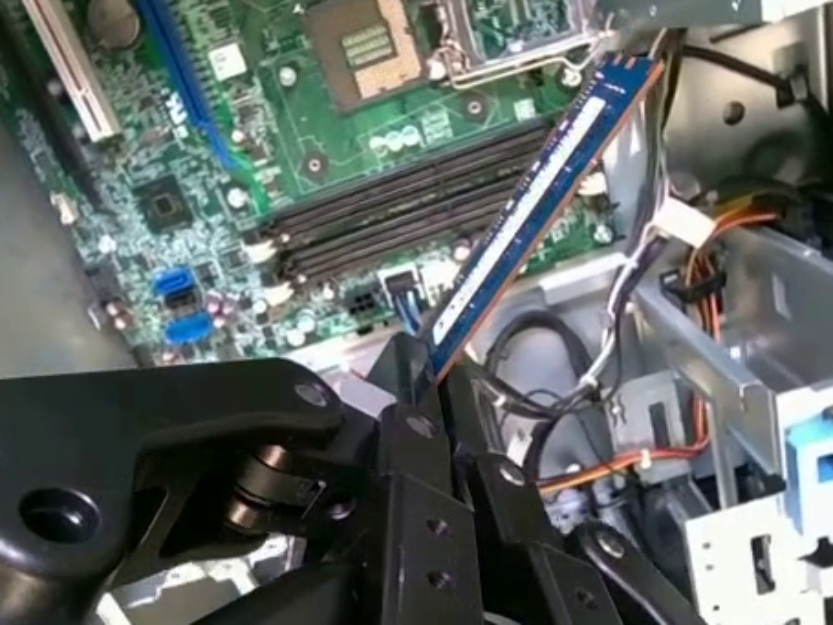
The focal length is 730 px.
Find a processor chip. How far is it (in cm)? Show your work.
Pixel: (363, 32)
Endpoints: (320, 62), (411, 28)
Span in the image = √((411 - 320)² + (62 - 28)²) = 97 px
Physical span ≈ 4.1 cm
Depth = focal length · physical span / span in the image = 730 · 4.1 / 97 = 30.9 cm
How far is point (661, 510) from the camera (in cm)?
37.4
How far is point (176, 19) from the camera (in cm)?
30.1
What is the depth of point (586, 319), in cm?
38.1
